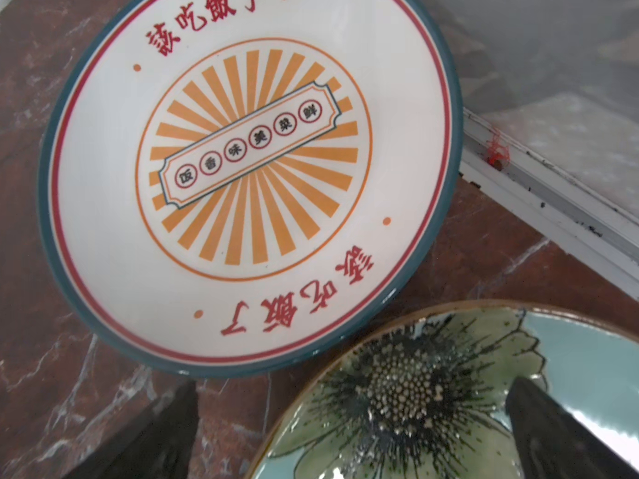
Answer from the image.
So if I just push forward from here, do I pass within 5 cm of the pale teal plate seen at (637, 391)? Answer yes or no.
No.
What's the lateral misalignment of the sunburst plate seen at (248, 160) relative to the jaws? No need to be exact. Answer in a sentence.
I need to move sideways to line up with the sunburst plate seen at (248, 160), and the move is 5 cm to the left.
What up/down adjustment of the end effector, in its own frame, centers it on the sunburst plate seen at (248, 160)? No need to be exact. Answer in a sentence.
In the gripper frame, the vertical correction needed to align with the sunburst plate seen at (248, 160) is 4 cm up.
